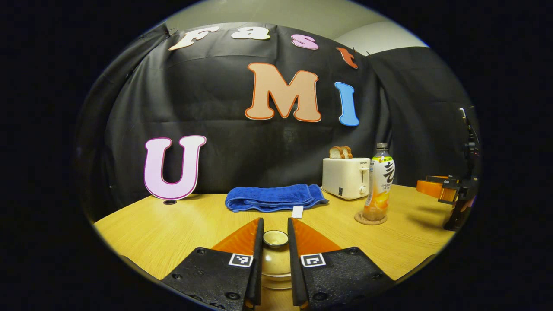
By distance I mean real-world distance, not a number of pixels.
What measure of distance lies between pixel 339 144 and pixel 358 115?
0.24 metres

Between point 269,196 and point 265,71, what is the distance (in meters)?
0.60

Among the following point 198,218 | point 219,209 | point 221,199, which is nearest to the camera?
point 198,218

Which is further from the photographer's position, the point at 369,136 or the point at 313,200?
the point at 369,136

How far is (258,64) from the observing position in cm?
50.4

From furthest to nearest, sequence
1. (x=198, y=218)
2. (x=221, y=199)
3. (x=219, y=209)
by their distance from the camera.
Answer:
(x=221, y=199) > (x=219, y=209) > (x=198, y=218)

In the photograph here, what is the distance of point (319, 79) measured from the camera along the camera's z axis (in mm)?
608

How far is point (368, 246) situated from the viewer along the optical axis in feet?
0.51

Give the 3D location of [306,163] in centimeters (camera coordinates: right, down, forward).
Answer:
(14.5, 2.5, 63.9)

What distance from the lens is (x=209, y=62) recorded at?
0.46 metres

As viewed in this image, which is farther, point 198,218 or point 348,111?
point 348,111

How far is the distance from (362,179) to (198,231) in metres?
0.52

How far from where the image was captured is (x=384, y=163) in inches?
9.43

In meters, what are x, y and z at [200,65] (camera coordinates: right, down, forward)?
(-0.364, -0.509, 0.450)

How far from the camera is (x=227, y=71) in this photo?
489 mm

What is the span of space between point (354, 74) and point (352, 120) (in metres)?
0.40

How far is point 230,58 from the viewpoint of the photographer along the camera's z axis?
1.571 ft

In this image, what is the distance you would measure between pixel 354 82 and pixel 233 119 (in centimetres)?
75.8

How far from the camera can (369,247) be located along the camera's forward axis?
0.15 metres

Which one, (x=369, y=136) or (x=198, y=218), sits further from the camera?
(x=369, y=136)

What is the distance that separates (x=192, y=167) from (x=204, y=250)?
20.09 inches

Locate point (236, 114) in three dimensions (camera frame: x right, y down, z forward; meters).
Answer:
(-0.159, -0.206, 0.533)

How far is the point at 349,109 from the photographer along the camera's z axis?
2.106ft
